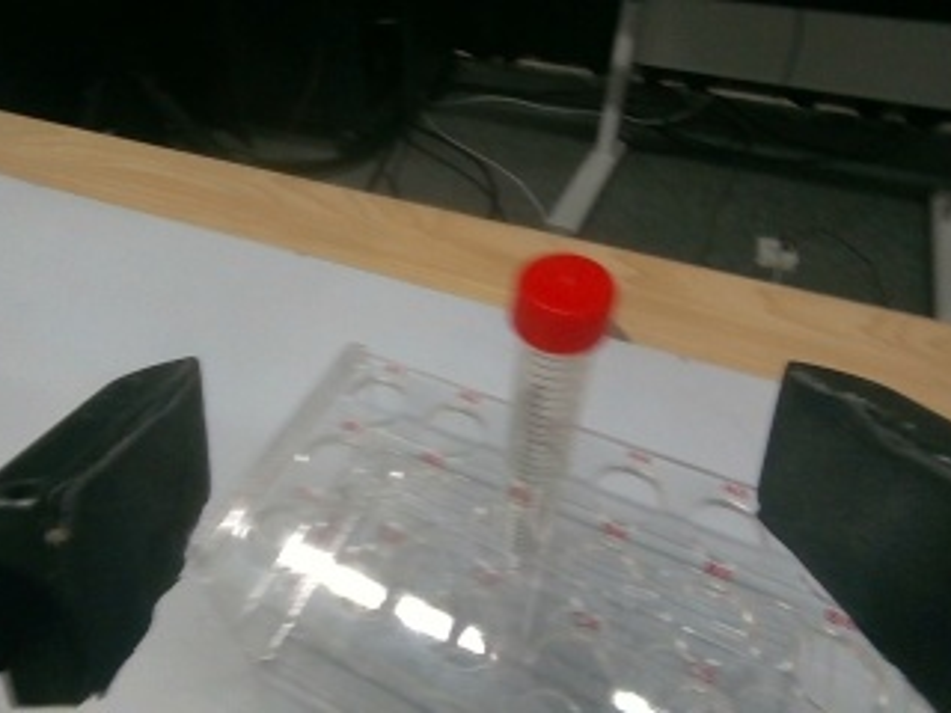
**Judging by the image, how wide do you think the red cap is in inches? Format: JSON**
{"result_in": 0.7}

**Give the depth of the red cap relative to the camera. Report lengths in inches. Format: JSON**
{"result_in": 5.0}

